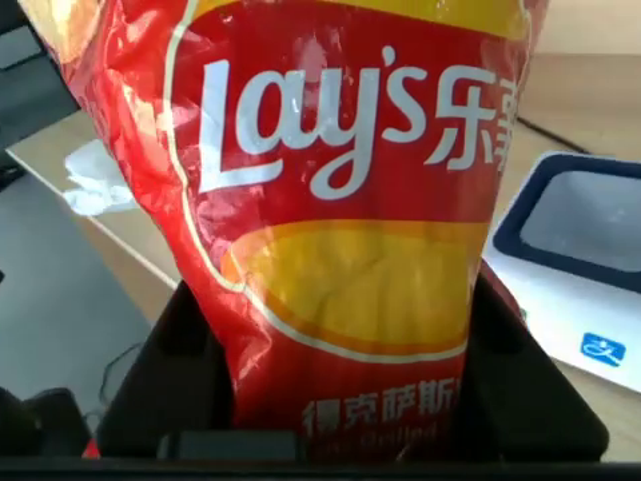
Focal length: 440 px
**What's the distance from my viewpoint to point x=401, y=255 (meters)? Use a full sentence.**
In camera coordinates, point x=401, y=255 has a depth of 0.069 m.

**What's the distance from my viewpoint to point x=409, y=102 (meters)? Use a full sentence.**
In camera coordinates, point x=409, y=102 has a depth of 0.064 m.

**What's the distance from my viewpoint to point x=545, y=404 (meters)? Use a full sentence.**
In camera coordinates, point x=545, y=404 has a depth of 0.073 m.

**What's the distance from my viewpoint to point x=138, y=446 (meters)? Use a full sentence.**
In camera coordinates, point x=138, y=446 has a depth of 0.062 m.

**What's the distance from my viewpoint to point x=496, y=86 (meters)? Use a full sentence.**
In camera coordinates, point x=496, y=86 has a depth of 0.069 m.

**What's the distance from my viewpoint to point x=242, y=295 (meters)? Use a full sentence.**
In camera coordinates, point x=242, y=295 has a depth of 0.067 m.

